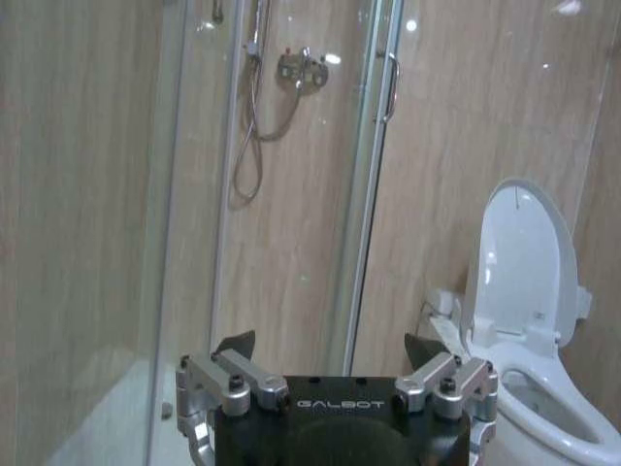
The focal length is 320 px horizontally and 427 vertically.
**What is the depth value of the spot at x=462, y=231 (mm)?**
Around 1477 millimetres

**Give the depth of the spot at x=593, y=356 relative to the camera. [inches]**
Around 53.9 inches

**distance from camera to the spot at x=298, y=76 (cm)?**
Around 132.6 centimetres

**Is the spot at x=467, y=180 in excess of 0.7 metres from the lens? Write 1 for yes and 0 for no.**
1

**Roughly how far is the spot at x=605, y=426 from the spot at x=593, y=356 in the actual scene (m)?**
Around 0.544 metres

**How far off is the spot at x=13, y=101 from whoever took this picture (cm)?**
Around 57.3 centimetres

